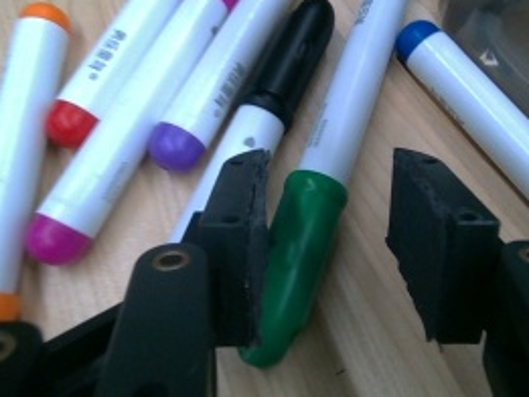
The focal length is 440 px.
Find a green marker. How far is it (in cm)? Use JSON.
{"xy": [313, 201], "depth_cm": 11.0}
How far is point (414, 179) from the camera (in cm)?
8.1
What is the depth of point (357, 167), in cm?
13.1
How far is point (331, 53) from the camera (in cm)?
14.8
